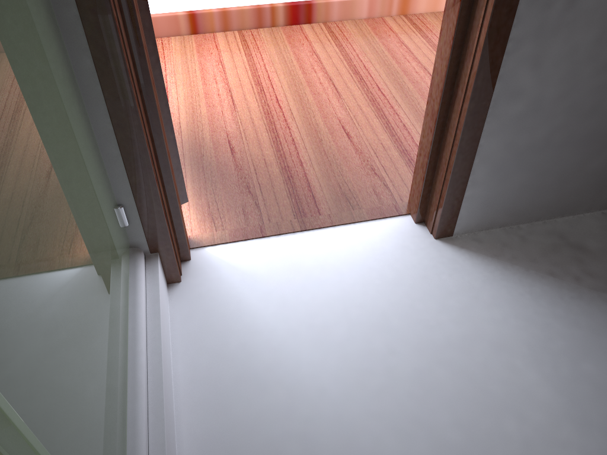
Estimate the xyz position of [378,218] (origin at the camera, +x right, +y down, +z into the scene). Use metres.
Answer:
(0.23, -0.03, 1.63)

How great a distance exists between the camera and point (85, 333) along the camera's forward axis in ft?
2.59

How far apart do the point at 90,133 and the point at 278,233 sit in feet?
2.20

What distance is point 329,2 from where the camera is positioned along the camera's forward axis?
2.60 metres

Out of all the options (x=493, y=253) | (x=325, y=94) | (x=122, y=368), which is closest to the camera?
(x=122, y=368)

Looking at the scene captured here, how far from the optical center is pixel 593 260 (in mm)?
1513

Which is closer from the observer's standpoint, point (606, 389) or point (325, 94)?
point (606, 389)

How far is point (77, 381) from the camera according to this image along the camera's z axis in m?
0.71

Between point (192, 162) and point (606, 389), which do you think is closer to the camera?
point (606, 389)

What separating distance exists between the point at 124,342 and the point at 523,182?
1.13 m

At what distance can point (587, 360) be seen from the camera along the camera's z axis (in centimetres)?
128

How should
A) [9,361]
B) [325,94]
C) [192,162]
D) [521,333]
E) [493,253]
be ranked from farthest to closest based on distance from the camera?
[325,94], [192,162], [493,253], [521,333], [9,361]

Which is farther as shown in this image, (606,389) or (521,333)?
(521,333)

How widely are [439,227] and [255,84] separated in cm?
109

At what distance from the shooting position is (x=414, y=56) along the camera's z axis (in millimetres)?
2406

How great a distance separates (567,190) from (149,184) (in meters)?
1.19

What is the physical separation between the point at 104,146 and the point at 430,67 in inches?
65.3

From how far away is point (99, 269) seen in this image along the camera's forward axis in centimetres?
95

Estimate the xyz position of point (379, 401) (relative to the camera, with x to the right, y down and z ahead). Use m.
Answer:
(0.17, 0.40, 1.20)

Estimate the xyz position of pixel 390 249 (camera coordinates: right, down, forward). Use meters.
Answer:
(0.26, 0.06, 1.54)

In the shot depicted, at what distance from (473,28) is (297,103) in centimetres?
103

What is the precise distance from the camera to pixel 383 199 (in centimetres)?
169

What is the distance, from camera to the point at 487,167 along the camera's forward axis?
1.42 m
